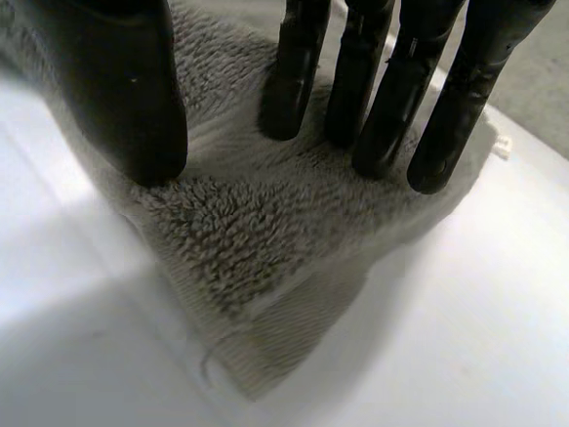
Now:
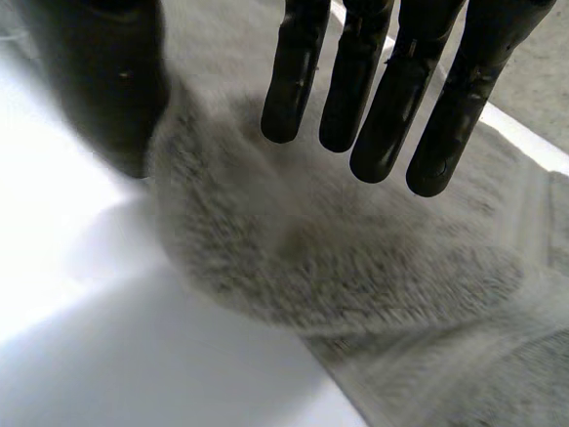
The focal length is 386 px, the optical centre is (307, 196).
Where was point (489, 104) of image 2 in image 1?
hidden
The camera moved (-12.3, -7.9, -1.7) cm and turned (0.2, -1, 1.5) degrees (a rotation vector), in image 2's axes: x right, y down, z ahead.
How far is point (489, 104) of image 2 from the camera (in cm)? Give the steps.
In image 1: hidden, so can't triangulate
Estimated depth ≈ 58.6 cm
